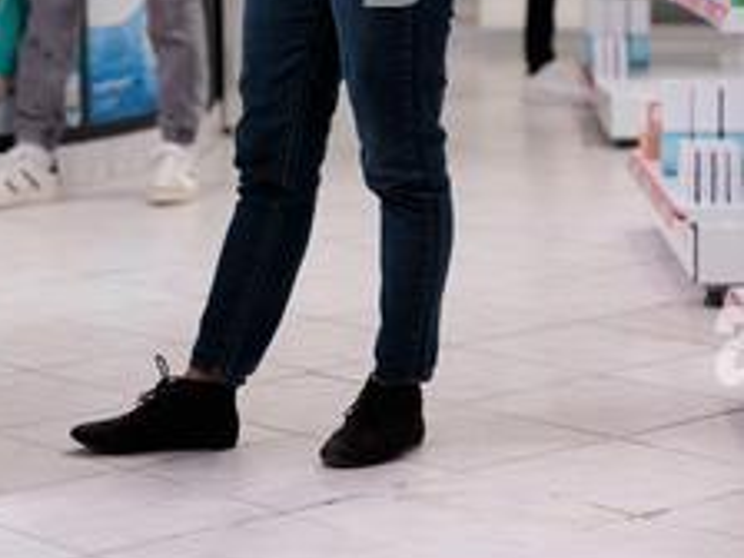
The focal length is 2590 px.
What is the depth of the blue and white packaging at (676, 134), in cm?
544.5
